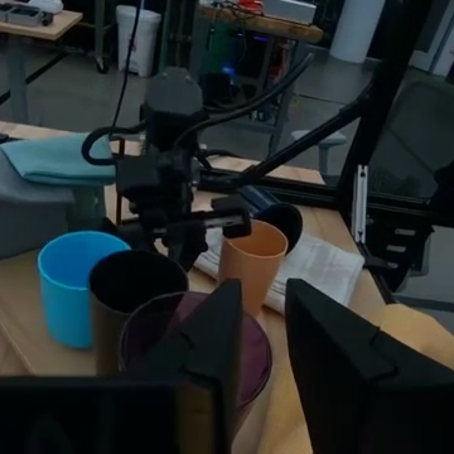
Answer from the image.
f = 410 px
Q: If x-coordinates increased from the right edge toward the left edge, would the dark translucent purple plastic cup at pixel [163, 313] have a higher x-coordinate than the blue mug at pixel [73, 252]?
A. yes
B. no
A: B
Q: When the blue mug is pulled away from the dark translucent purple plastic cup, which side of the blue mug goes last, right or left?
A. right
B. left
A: A
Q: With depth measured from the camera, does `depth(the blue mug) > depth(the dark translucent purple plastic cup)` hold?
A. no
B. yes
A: B
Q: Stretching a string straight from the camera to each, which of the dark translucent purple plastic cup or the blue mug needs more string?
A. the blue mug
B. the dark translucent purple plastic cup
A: A
